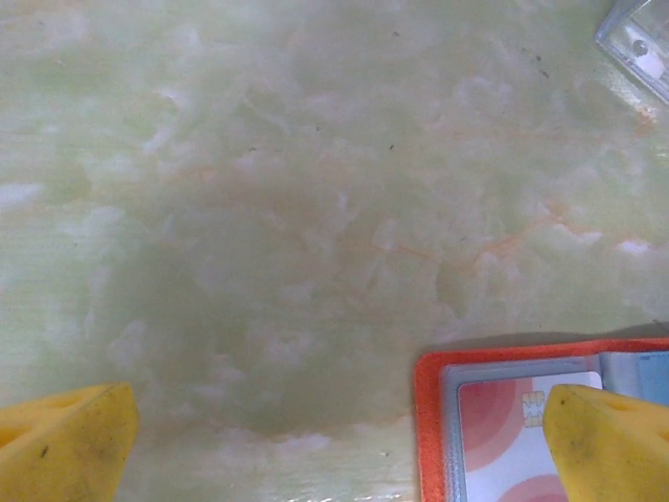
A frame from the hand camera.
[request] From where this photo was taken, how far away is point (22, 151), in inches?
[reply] 5.1 inches
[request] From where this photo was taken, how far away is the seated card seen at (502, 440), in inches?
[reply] 5.4 inches
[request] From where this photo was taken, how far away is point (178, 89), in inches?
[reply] 5.6 inches
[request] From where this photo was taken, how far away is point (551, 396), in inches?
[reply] 3.7 inches
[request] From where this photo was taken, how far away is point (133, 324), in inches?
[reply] 5.1 inches
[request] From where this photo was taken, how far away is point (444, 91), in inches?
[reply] 6.4 inches
